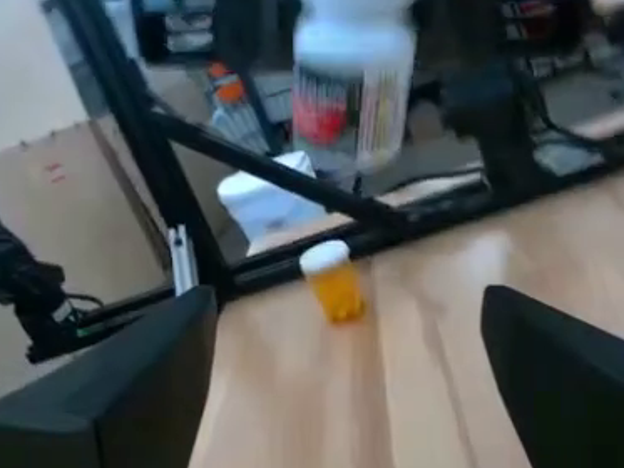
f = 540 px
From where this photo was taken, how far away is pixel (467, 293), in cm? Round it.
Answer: 47
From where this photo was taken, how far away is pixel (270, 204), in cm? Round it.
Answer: 234
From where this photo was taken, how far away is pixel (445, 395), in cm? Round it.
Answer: 36
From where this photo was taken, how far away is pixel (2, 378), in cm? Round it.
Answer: 223
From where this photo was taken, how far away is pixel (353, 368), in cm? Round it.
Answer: 43
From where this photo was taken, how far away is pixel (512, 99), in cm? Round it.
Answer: 53
